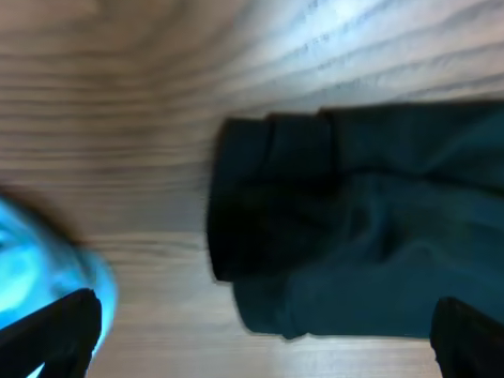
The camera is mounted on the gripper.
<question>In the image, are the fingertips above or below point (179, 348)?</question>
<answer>The fingertips appear above point (179, 348) in the image.</answer>
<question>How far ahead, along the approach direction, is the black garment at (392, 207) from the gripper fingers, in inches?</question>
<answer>3.6 in.</answer>
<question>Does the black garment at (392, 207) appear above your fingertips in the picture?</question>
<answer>Yes.</answer>
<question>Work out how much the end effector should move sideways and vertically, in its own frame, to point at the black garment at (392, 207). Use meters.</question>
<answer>The gripper should go 0.067 m to the right and 0.020 m down.</answer>
